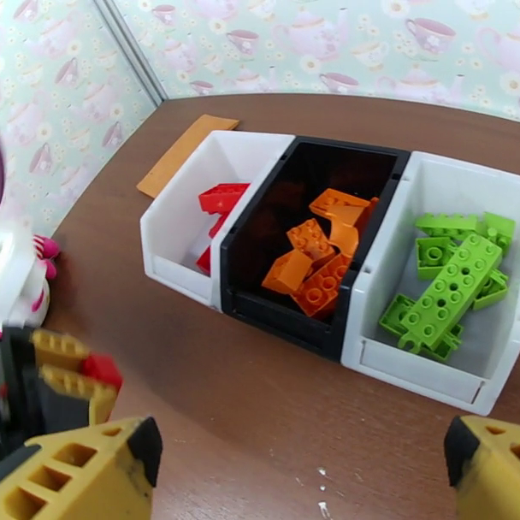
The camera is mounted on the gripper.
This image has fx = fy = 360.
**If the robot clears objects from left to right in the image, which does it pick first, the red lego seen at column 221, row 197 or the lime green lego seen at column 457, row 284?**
The red lego

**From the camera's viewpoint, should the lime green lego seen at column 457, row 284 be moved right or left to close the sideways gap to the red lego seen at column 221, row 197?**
Left

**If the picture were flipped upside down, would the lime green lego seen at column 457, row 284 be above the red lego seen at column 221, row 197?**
Yes

